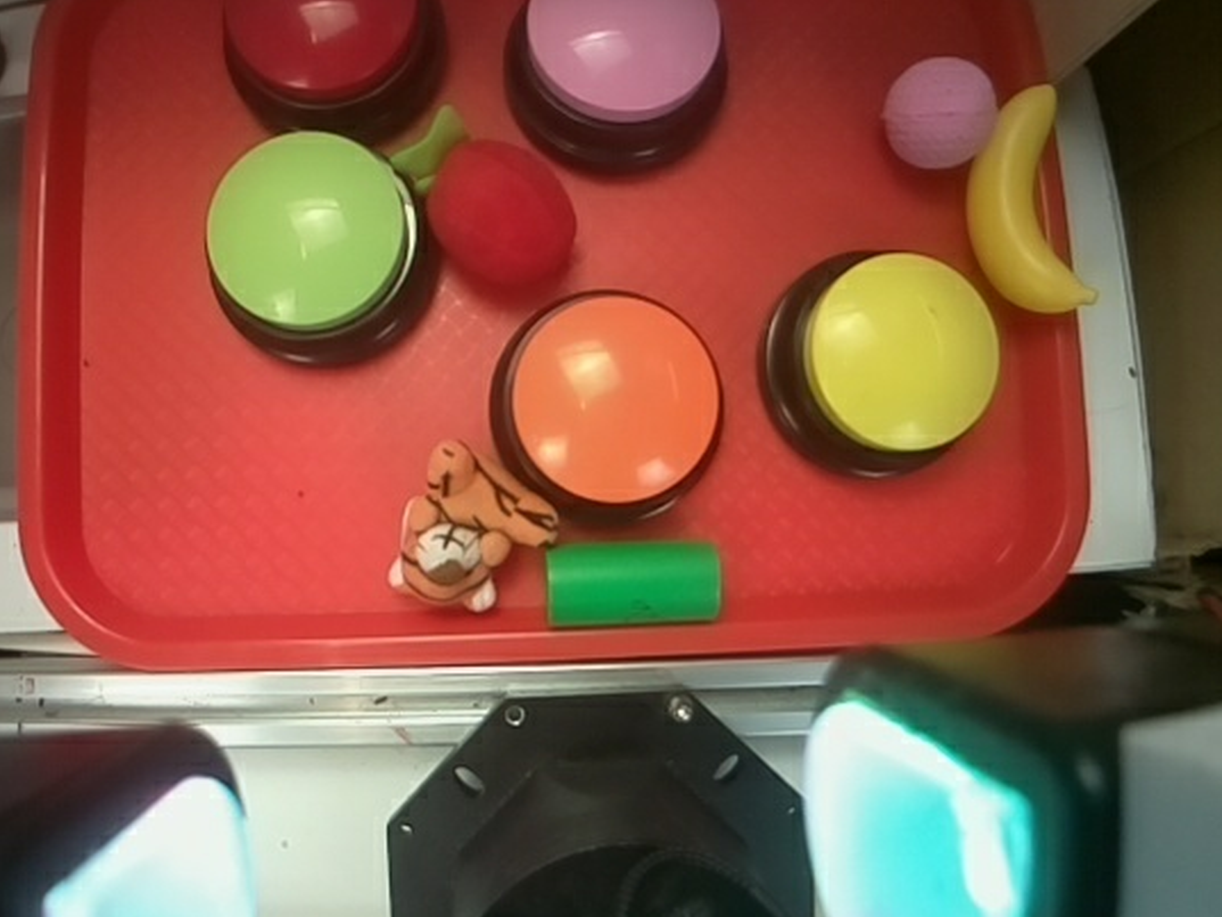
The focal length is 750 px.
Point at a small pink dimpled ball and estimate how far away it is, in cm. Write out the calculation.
Pixel: (940, 112)
Edges: (884, 113), (995, 113)
Span in the image = 995 - 884 = 111 px
Physical span ≈ 4.1 cm
Distance = focal length · physical span / span in the image = 750 · 4.1 / 111 = 27.7 cm
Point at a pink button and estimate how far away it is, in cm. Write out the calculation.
Pixel: (624, 37)
Edges: (526, 36), (720, 36)
Span in the image = 720 - 526 = 194 px
Physical span ≈ 7.2 cm
Distance = focal length · physical span / span in the image = 750 · 7.2 / 194 = 27.8 cm
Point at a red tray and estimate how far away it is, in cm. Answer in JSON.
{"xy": [139, 535], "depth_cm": 28.9}
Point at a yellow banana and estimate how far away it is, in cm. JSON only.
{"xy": [1020, 199], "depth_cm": 27.3}
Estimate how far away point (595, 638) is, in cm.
28.0
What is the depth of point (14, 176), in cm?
29.8
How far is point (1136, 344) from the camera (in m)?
0.310
